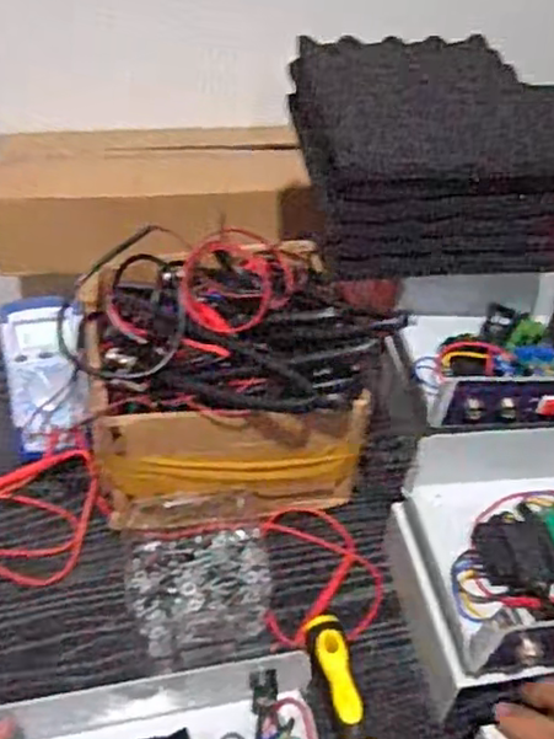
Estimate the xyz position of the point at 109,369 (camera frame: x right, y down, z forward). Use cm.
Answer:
(-12.8, 0.0, 58.4)

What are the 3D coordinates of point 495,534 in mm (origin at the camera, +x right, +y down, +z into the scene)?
(154, 115, 537)

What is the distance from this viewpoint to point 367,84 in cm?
72.2

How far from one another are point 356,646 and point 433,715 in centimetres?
7.2

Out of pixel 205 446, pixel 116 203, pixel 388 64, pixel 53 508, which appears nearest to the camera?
pixel 205 446

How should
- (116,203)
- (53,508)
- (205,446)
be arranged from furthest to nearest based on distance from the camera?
(116,203), (53,508), (205,446)

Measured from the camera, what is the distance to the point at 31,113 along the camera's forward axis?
0.957 meters

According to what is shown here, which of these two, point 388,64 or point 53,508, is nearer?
point 53,508

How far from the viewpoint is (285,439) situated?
22.85 inches

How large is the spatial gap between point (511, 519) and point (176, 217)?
1.741ft

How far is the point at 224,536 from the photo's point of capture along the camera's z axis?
620mm

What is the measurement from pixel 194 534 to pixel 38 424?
16.5cm

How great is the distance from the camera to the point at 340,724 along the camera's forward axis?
1.698ft

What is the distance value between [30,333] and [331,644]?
36.2 centimetres

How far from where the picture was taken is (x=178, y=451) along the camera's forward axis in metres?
0.561

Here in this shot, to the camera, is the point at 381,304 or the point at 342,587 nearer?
the point at 342,587

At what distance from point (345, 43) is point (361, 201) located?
201 mm

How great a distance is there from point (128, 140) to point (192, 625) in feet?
2.131

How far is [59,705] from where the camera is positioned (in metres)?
0.505

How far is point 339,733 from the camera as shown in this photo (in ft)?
1.692

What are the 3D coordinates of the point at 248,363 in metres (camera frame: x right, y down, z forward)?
(-0.020, -0.005, 0.550)

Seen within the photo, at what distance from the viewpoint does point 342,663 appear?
0.525 meters

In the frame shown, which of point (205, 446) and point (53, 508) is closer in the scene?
point (205, 446)
